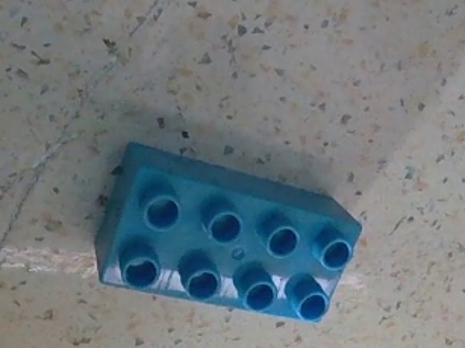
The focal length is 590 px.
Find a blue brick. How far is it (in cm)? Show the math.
Position in the image: (196, 232)
Opposite edges: (209, 302), (245, 174)
Span in pixels = sqrt((245 - 209)^2 + (302 - 174)^2) = 133 px
True span ≈ 3.5 cm
Depth = focal length * true span / span in pixels = 590 * 3.5 / 133 = 15.5 cm
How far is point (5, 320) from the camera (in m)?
0.160
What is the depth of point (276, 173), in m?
0.168
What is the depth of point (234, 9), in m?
0.148
